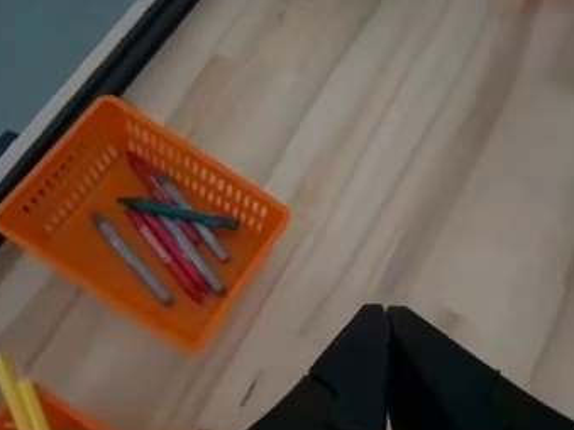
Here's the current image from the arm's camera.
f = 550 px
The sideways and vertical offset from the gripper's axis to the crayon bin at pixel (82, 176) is 19.6 centimeters to the left and 3.3 centimeters down.
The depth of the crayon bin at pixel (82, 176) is 38.7 centimeters.
